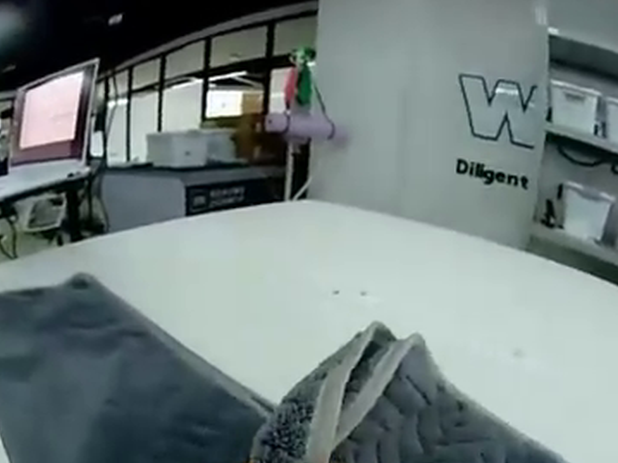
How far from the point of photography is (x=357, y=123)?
2.690m

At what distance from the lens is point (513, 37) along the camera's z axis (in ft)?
6.589

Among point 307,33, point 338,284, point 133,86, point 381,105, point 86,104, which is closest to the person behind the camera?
point 338,284

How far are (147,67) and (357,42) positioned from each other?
3.914 metres

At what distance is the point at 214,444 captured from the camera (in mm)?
175

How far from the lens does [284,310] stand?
1.266 feet

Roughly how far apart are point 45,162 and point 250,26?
386.2 cm

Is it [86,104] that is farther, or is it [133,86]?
[133,86]

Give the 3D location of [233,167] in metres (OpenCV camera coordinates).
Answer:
(-0.509, -0.449, 2.447)

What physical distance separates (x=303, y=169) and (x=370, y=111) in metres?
0.705

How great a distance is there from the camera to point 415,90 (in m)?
2.486

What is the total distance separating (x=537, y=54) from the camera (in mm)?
1936

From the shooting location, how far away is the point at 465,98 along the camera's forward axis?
2312 millimetres

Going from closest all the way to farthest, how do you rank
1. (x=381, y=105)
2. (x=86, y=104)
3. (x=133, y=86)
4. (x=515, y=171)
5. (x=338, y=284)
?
1. (x=338, y=284)
2. (x=86, y=104)
3. (x=515, y=171)
4. (x=381, y=105)
5. (x=133, y=86)

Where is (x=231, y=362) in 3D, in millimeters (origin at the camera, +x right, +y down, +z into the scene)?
(-64, 107, 281)

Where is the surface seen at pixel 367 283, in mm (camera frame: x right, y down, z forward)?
(80, 69, 489)

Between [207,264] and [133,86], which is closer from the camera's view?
[207,264]

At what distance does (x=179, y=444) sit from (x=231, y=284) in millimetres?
281

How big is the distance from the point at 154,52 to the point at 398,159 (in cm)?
428.8

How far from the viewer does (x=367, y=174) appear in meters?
2.748

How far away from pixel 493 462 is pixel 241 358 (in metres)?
0.213

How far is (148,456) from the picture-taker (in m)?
0.156

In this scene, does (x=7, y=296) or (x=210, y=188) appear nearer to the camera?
(x=7, y=296)
